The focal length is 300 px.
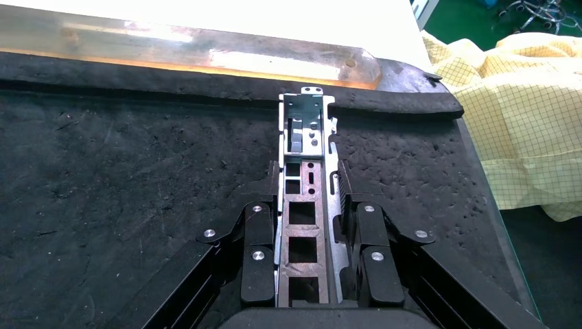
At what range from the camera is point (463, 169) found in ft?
0.701

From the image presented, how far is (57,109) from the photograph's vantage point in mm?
177

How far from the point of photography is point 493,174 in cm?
30.0

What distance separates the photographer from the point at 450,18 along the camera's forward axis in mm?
2019

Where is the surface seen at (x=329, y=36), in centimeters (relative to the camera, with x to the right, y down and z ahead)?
(3.6, -13.0, 29.5)

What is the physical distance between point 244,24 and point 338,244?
0.771ft

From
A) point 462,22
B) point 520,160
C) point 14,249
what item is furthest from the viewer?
point 462,22

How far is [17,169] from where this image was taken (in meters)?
0.156

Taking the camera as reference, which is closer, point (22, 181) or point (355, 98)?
point (22, 181)

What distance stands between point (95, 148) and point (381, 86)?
0.683 ft

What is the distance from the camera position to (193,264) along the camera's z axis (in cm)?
8.3

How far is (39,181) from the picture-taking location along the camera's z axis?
15.5 centimetres

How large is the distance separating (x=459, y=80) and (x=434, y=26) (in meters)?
1.932

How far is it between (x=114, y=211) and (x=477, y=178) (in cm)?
23.2

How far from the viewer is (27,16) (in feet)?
0.682

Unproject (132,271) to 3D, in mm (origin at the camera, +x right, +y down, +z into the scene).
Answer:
(-77, 50, 143)

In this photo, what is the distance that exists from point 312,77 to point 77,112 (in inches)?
6.27

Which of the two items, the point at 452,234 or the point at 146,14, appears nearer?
the point at 452,234

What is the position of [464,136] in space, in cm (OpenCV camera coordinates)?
(13.3, -2.5, 23.0)

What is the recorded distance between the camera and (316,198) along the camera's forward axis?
14.2 cm

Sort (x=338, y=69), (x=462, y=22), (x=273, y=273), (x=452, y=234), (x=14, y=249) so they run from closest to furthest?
(x=273, y=273) → (x=14, y=249) → (x=452, y=234) → (x=338, y=69) → (x=462, y=22)

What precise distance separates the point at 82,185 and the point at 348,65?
206 millimetres

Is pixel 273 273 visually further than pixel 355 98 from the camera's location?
No
